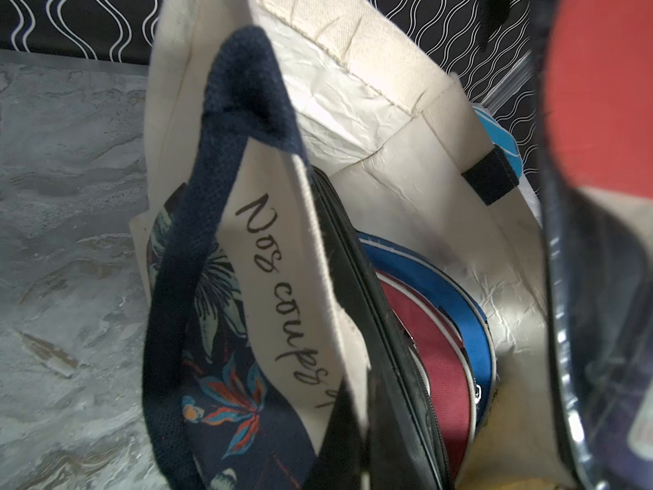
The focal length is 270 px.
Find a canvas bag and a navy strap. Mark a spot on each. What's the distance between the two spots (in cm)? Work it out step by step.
Canvas bag: pixel (390, 128), depth ≈ 19.4 cm
Navy strap: pixel (491, 176), depth ≈ 19.5 cm
Offset across the image ≈ 7.8 cm
Depth offset = 19.5 - 19.4 = 0.1 cm
Distance = √(offset across the image² + depth offset²) = √(7.8² + 0.1²) = 7.8 cm
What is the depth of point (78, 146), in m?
0.282
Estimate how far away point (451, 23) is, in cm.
51.7
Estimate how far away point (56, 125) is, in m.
0.281
